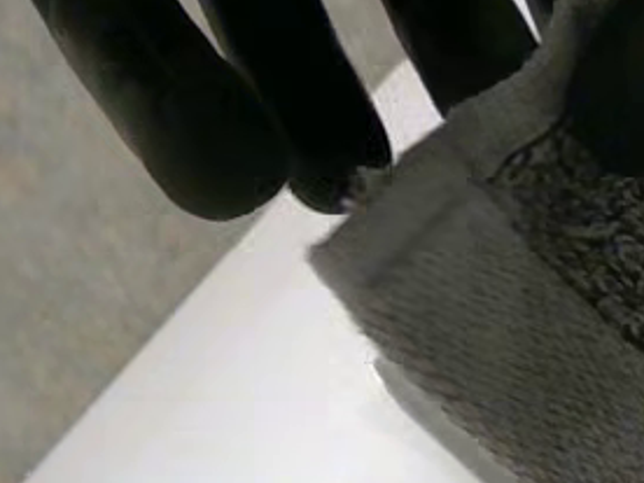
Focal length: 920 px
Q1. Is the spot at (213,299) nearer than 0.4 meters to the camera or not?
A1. No

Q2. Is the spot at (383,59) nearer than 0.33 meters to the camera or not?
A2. No

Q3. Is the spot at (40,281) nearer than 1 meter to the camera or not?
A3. Yes

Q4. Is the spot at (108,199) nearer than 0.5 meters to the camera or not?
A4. No

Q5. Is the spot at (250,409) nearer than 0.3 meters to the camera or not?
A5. No

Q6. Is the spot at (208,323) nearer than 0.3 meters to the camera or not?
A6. No

